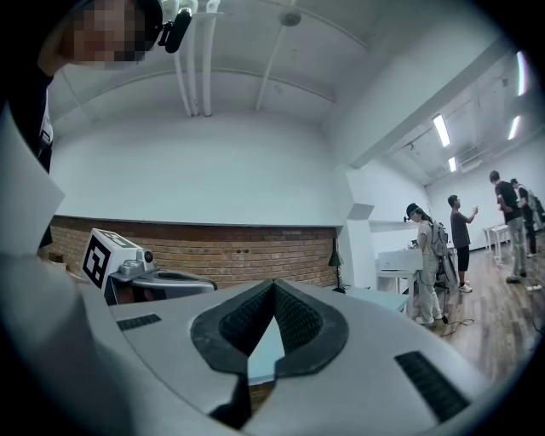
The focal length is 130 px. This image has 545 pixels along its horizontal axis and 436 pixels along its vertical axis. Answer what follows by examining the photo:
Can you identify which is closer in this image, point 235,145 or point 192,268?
point 192,268

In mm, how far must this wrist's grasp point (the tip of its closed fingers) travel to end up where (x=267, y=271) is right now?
1140

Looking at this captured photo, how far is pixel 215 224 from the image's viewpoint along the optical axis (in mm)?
1025

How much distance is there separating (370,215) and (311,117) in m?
1.781

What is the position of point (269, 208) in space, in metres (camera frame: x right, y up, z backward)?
(-0.040, 0.080, -1.174)

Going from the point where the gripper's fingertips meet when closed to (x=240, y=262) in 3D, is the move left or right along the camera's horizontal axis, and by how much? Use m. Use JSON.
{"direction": "left", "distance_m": 0.293}

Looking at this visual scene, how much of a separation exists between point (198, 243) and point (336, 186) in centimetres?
164.0

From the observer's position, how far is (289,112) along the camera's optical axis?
5.420 ft

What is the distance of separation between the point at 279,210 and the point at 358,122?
146.0cm

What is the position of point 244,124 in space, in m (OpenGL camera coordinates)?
(-0.365, 1.160, -1.391)

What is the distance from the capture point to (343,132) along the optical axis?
142.8cm

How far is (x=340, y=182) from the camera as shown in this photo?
1429 millimetres

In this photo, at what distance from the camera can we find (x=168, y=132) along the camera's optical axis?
107.8 cm

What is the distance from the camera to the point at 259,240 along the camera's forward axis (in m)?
1.203

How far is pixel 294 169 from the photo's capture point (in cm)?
138.9

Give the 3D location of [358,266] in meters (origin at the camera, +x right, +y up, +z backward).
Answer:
(0.940, -0.550, -1.233)

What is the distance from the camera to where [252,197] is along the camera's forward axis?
3.785 feet

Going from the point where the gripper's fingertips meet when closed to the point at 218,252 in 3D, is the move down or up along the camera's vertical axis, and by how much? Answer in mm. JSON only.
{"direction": "down", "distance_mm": 264}

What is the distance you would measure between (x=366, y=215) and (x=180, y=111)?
2.794 meters

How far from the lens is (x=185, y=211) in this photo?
0.949 meters

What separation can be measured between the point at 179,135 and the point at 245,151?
807 mm

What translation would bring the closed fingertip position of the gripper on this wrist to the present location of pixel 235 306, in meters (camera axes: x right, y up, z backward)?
(-0.015, 0.001, 0.043)

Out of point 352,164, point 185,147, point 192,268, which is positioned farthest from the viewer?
point 352,164

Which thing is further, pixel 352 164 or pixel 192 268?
pixel 352 164

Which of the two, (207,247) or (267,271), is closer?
(207,247)

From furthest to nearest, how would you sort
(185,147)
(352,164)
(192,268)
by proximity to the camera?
(352,164) → (185,147) → (192,268)

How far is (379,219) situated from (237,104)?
269.2 centimetres
